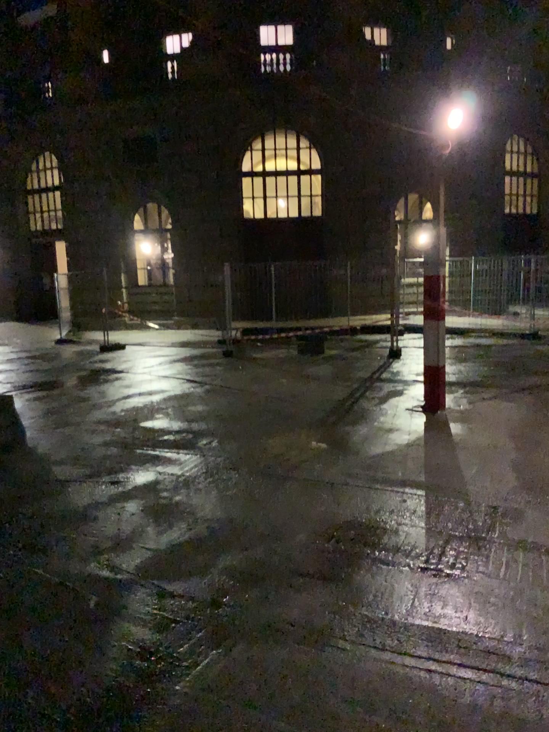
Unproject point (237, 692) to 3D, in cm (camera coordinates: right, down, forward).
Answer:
(-13, 118, 215)

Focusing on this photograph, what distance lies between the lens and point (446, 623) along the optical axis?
8.42 feet

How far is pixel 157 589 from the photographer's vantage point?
2.90 meters

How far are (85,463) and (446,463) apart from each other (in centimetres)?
288

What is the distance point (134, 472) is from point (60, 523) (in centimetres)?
100

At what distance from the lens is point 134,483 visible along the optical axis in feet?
14.6

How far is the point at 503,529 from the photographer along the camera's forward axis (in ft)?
11.6

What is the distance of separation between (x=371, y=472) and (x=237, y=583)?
1.91 metres

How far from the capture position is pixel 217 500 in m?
4.11

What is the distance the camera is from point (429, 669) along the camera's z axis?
227cm

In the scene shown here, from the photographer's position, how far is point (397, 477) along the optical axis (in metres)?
4.47

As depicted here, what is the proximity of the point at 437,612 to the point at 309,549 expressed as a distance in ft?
2.80

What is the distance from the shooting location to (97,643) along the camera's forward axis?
2457mm

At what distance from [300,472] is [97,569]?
1.91 meters

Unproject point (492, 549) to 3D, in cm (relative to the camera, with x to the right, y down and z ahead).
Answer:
(117, 102, 327)

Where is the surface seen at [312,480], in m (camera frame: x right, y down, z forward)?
(0.28, 0.90, 4.47)

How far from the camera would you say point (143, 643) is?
245 cm
